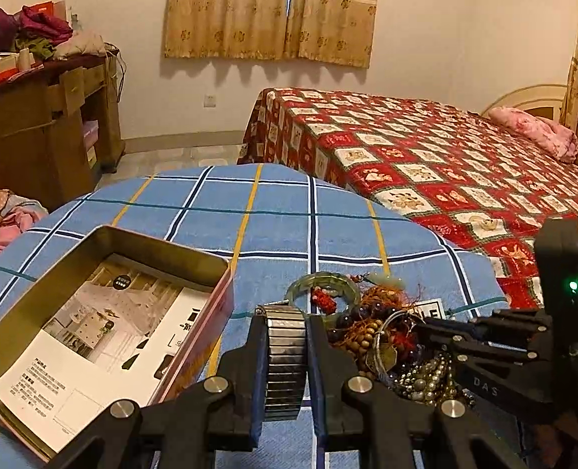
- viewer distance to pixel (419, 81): 225.2 cm.
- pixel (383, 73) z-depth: 216.0 cm.
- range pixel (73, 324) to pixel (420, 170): 61.3 cm.
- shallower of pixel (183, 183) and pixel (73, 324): Pixel (73, 324).
